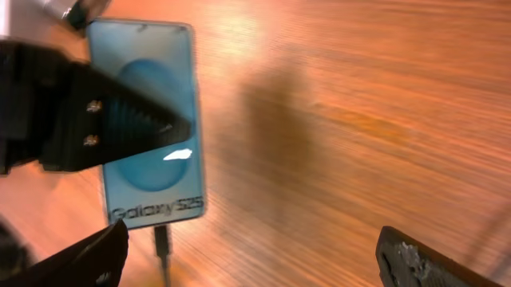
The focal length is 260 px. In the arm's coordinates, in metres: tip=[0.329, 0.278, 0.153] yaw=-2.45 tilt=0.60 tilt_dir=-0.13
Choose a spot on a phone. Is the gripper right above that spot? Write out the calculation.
Phone: at (140, 50)
Where the gripper would land: (327, 181)
Offset right in the image ≈ -0.100 m
Offset up in the image ≈ 0.096 m
Image right, in the arm's axes = (cos(yaw), sin(yaw)) = (cos(-2.45), sin(-2.45)) = (-0.770, -0.638)
Image up, in the arm's axes = (-sin(yaw), cos(yaw)) = (0.638, -0.770)
Move = offset right × image right + offset up × image up = -0.100 × (-0.770, -0.638) + 0.096 × (0.638, -0.770) = (0.138, -0.010) m
Goal = tip + move = (0.329, 0.278) + (0.138, -0.010) = (0.467, 0.268) m
Distance to move = √(0.138² + (-0.010)²) = 0.138 m
Lined up (within 0.02 m)? 0.138 ≥ 0.02, so no
